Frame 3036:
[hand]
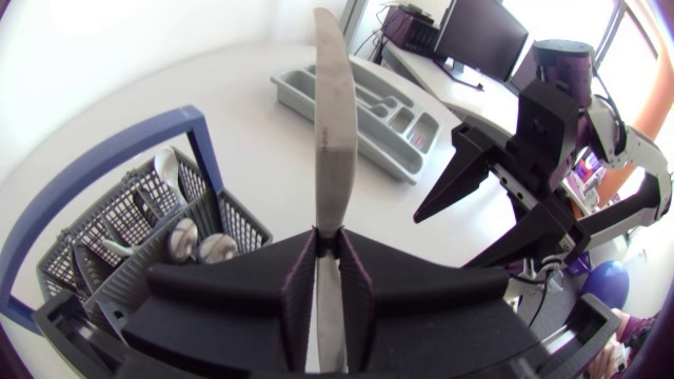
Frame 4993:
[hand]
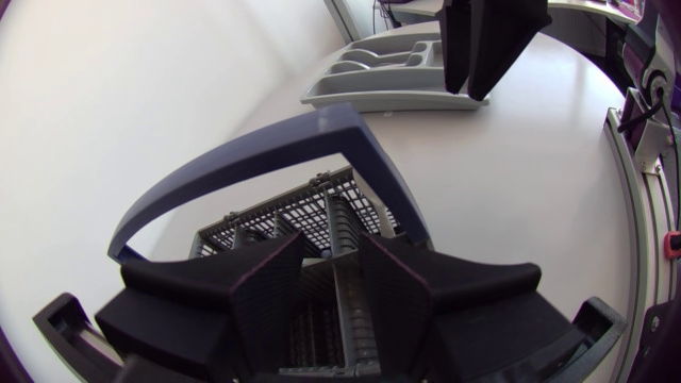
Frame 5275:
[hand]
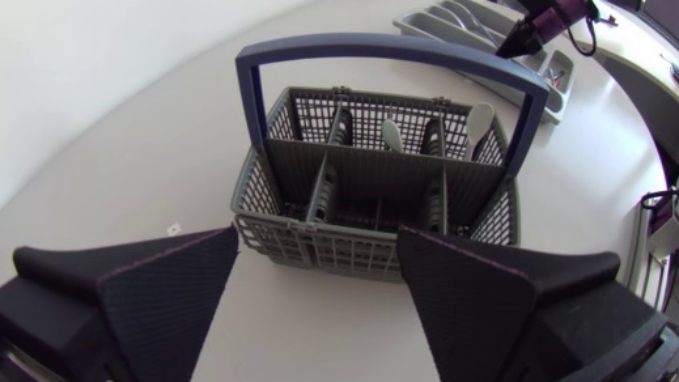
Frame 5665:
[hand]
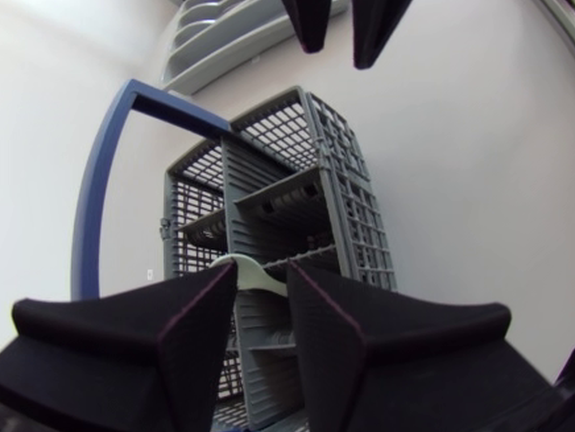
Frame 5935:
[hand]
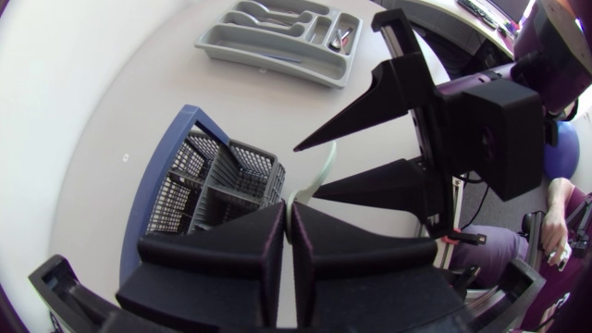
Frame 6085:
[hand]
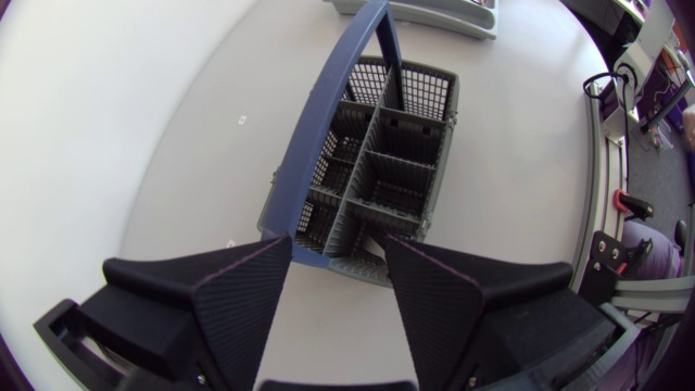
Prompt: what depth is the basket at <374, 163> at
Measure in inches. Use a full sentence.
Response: Seen from the camera, the basket at <374, 163> lies at a depth of 10.0 inches.

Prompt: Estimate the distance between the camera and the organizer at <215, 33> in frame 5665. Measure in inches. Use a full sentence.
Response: Seen from the camera, the organizer at <215, 33> in frame 5665 lies at a depth of 16.6 inches.

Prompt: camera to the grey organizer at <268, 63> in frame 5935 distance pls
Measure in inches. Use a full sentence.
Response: The grey organizer at <268, 63> in frame 5935 appears at a camera distance of 15.8 inches.

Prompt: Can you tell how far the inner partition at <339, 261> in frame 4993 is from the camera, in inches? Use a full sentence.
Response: From where the picture was taken, the inner partition at <339, 261> in frame 4993 is about 6.1 inches away.

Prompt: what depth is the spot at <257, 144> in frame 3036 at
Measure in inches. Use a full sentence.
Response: The estimated depth of the spot at <257, 144> in frame 3036 from the camera is 15.9 inches.

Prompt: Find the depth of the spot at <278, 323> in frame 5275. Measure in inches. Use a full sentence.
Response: In camera coordinates, the spot at <278, 323> in frame 5275 has a depth of 10.7 inches.

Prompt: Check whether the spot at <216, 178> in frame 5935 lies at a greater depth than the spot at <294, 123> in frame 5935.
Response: No.

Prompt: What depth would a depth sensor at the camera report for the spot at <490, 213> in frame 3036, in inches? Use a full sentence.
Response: Relative to the camera, the spot at <490, 213> in frame 3036 sits at a depth of 18.0 inches.

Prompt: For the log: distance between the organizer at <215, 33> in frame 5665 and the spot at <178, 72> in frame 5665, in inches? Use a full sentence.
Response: Measured in 3D, the distance from the organizer at <215, 33> in frame 5665 to the spot at <178, 72> in frame 5665 is 4.2 inches.

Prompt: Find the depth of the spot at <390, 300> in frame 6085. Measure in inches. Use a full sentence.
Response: Measured from the camera, the spot at <390, 300> in frame 6085 is 11.2 inches away.

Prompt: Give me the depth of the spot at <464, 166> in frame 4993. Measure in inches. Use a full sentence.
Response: The spot at <464, 166> in frame 4993 sits 10.8 inches from the camera.

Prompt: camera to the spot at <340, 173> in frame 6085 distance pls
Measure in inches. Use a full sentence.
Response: From where the picture was taken, the spot at <340, 173> in frame 6085 is about 12.5 inches away.

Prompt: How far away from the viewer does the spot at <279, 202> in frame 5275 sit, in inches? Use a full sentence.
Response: The spot at <279, 202> in frame 5275 appears at a camera distance of 12.0 inches.

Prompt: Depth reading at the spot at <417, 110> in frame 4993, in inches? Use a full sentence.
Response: The camera depth at the spot at <417, 110> in frame 4993 is 15.0 inches.

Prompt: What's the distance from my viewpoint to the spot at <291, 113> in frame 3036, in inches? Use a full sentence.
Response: The camera's distance to the spot at <291, 113> in frame 3036 comes out to 19.2 inches.

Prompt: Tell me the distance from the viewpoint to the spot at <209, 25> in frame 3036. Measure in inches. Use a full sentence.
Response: The distance from the camera to the spot at <209, 25> in frame 3036 is 21.4 inches.

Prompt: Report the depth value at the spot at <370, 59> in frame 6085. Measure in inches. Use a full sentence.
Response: The z-distance from the camera to the spot at <370, 59> in frame 6085 is 10.1 inches.

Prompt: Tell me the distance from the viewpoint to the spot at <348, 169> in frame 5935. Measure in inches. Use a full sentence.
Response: The spot at <348, 169> in frame 5935 appears at a camera distance of 14.1 inches.

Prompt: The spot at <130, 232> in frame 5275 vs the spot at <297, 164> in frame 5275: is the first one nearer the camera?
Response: No.

